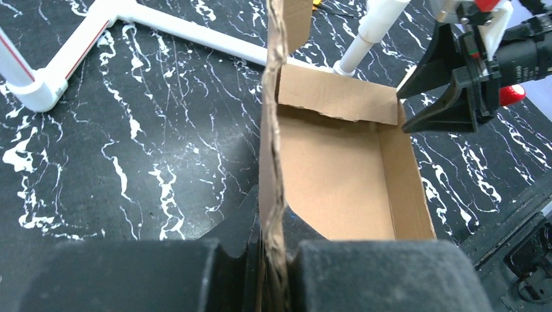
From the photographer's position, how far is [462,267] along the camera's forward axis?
32 millimetres

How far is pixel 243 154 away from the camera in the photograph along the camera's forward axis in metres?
0.381

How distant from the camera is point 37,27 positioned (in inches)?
15.57

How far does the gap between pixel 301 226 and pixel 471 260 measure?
42.1cm

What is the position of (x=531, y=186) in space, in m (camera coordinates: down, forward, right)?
(0.048, 0.474, 0.445)

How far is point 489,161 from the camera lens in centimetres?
47.8

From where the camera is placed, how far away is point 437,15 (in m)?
0.246

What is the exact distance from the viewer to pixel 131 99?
1.243 ft

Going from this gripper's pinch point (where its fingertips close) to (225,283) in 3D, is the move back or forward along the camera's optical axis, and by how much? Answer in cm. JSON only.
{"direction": "back", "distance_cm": 10.4}

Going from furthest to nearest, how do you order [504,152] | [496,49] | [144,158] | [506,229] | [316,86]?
[504,152] > [506,229] > [316,86] > [144,158] > [496,49]

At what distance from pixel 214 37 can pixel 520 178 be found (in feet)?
1.845

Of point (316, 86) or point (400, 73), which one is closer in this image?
point (316, 86)

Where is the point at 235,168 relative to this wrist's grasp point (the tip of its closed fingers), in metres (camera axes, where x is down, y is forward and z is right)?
(-0.005, 0.220, -0.044)

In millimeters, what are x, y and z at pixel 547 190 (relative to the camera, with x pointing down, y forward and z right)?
(55, 480, 478)

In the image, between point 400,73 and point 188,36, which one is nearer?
point 188,36

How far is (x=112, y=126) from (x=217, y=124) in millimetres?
133

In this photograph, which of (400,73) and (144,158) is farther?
(400,73)

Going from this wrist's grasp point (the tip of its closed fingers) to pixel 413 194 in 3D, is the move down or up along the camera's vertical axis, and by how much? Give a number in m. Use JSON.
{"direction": "down", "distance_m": 0.028}

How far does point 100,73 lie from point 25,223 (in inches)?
8.28

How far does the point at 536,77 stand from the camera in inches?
10.64

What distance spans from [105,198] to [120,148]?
65 millimetres

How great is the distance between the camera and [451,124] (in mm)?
328

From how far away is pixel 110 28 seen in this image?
422mm

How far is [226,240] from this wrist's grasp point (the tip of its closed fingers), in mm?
72

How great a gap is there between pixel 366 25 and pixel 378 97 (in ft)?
0.321

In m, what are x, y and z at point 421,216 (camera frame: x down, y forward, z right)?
(0.070, 0.339, 0.183)

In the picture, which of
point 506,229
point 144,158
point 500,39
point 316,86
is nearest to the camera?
point 500,39
